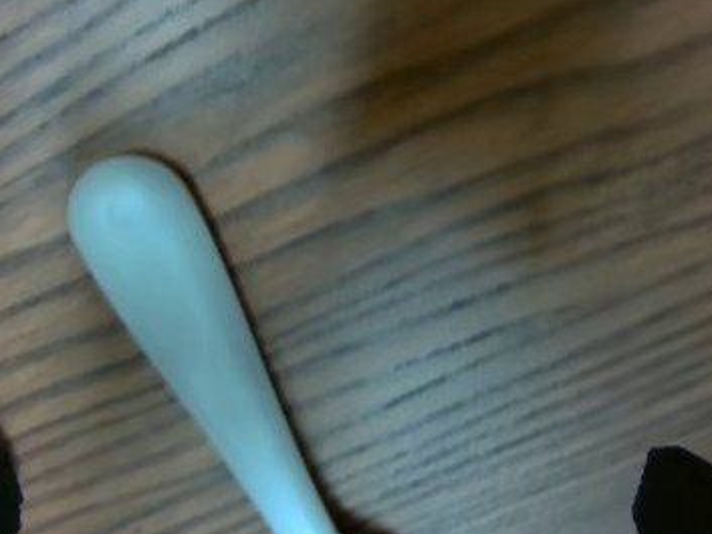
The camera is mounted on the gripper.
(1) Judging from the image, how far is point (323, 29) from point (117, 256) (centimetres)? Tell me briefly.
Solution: I'd say 5.4 centimeters.
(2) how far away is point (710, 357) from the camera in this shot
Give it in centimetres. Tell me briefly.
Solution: Depth: 13.6 centimeters.
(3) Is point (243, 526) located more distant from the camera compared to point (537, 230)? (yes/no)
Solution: Yes
